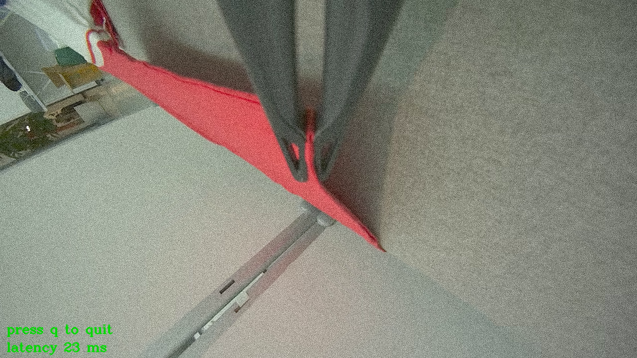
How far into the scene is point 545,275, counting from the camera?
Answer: I'd estimate 136 mm.
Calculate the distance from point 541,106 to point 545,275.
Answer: The distance is about 105 mm.
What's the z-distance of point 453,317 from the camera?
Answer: 428 mm, roughly.
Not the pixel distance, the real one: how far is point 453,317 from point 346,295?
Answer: About 197 mm, straight-line.
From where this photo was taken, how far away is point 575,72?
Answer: Around 80 mm.
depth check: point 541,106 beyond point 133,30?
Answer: no
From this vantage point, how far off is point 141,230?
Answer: Point 141,230 sits about 609 mm away.
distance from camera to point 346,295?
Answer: Depth: 471 mm.
